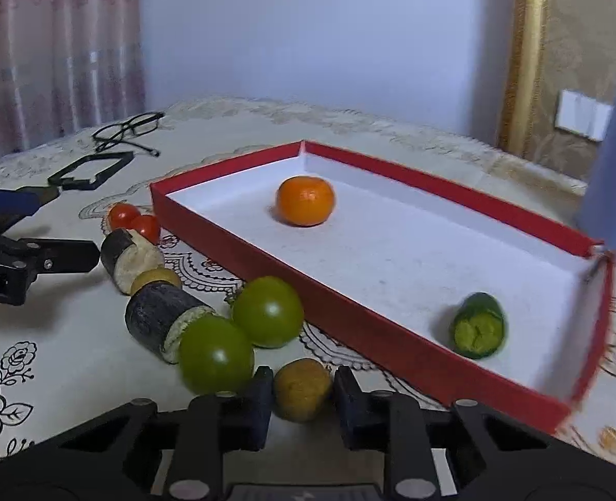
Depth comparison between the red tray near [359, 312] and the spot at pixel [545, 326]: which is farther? The spot at pixel [545, 326].
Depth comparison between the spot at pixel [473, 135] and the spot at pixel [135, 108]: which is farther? The spot at pixel [135, 108].
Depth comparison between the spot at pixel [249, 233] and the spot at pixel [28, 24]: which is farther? The spot at pixel [28, 24].
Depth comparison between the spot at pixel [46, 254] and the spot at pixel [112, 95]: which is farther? The spot at pixel [112, 95].
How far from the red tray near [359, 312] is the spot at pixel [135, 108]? 57.1 inches.
